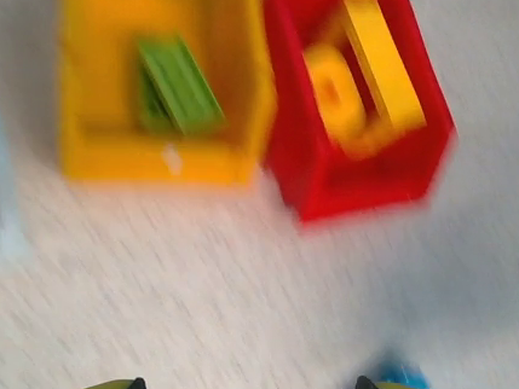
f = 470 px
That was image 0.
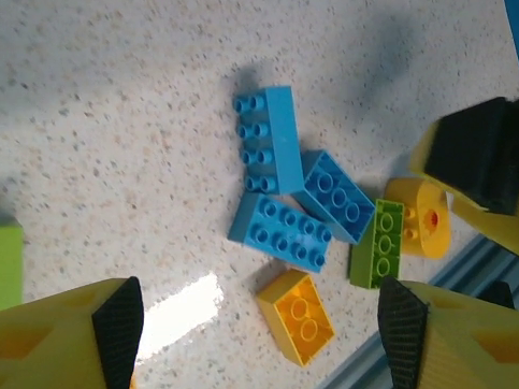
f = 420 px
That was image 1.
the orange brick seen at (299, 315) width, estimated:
3.7 centimeters
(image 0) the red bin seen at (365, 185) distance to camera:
33.8 centimeters
